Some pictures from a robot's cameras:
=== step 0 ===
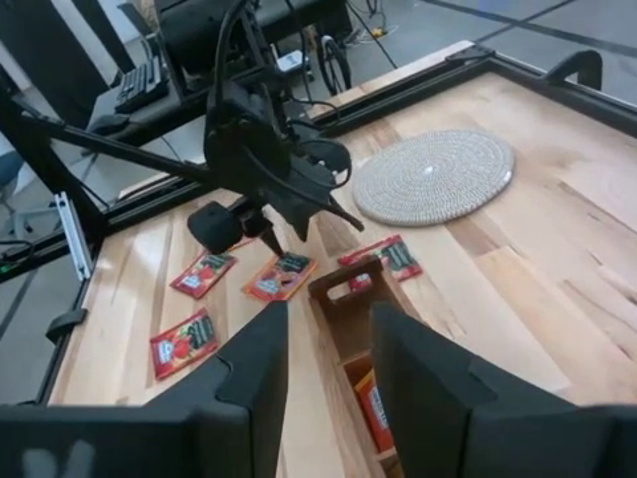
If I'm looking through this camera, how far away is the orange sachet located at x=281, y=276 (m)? 0.50 m
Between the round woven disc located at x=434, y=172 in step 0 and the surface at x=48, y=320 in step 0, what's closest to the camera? the round woven disc located at x=434, y=172 in step 0
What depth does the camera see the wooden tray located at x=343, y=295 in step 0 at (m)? 0.42 m
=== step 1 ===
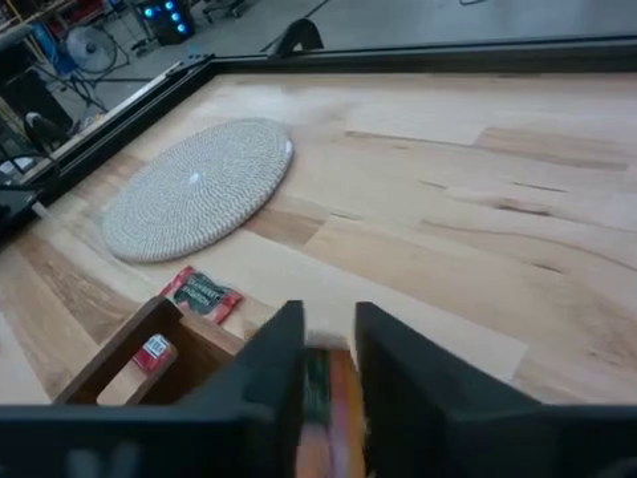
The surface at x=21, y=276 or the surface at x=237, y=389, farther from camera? the surface at x=21, y=276
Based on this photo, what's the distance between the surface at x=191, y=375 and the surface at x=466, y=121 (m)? 0.26 m
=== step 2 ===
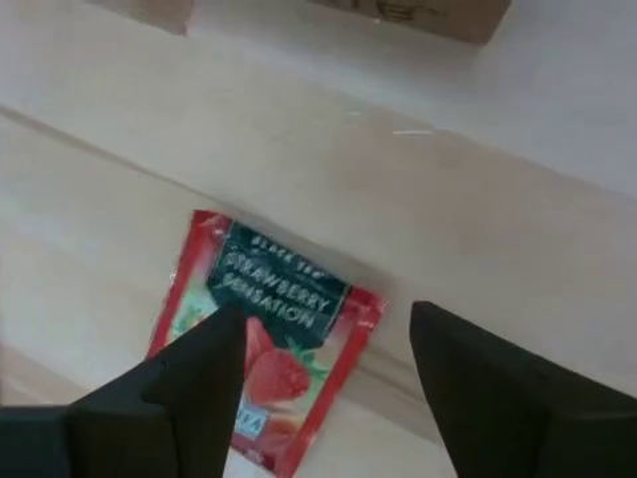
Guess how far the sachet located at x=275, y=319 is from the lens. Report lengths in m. 0.14 m
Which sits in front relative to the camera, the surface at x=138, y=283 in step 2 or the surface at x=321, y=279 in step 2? the surface at x=321, y=279 in step 2
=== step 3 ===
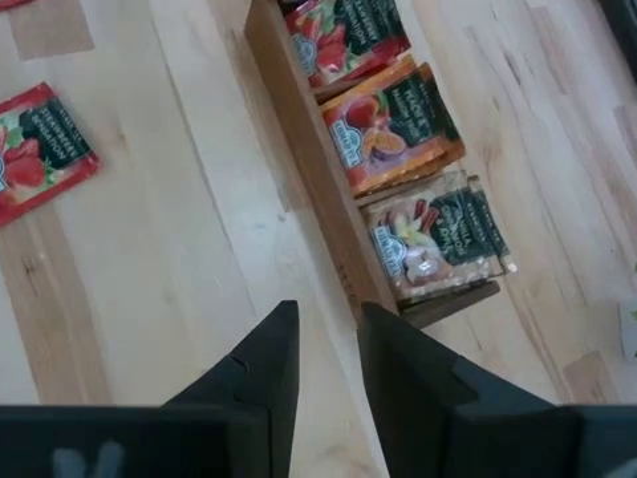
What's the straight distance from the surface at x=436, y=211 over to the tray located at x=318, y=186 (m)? 0.08 m
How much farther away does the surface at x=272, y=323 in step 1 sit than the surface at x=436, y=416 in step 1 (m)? 0.03 m
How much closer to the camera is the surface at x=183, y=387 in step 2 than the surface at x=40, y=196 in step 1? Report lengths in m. 0.43 m
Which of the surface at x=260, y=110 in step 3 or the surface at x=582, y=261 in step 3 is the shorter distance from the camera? the surface at x=260, y=110 in step 3
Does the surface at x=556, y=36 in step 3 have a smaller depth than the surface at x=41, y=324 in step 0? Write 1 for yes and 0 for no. 1
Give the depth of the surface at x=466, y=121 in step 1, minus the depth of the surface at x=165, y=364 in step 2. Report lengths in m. 0.26 m
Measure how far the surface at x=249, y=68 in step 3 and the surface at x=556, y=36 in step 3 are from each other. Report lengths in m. 0.31 m
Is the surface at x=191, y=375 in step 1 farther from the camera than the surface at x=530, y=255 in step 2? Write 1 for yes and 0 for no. 1
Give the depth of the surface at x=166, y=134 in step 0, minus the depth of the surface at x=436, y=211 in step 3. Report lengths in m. 0.77 m
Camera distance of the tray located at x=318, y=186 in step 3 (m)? 0.29 m
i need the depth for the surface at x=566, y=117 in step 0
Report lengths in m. 0.56 m
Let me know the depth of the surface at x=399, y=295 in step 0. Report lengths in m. 0.36 m
